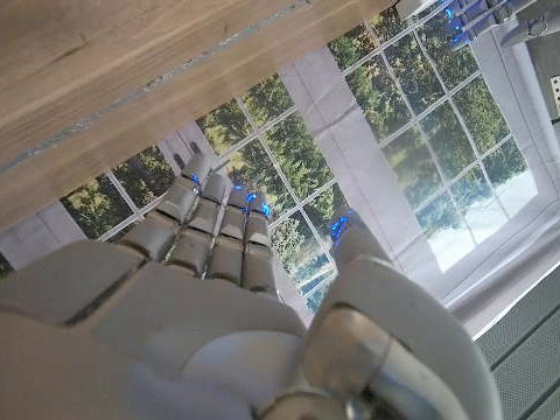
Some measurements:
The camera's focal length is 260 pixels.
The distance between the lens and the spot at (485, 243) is 80.4 centimetres.
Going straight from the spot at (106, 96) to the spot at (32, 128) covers 7.9 centimetres.
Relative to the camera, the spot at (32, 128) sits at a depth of 25.4 centimetres.
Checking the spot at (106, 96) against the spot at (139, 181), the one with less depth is the spot at (106, 96).
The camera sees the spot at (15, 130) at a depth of 24.0 centimetres.
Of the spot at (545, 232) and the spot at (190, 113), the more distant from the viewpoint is the spot at (545, 232).
